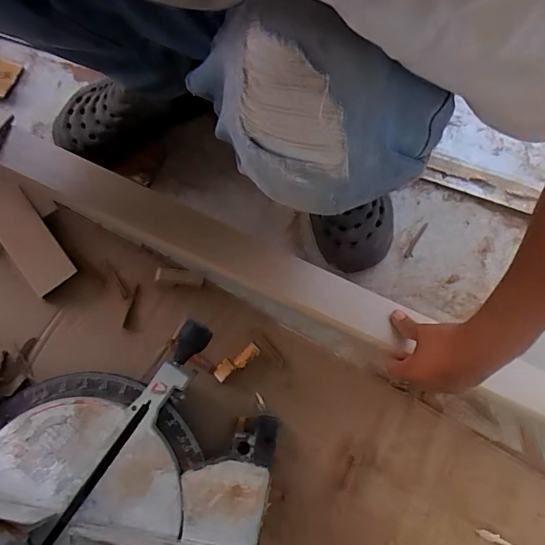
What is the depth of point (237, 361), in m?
0.62
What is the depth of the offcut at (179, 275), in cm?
64.5
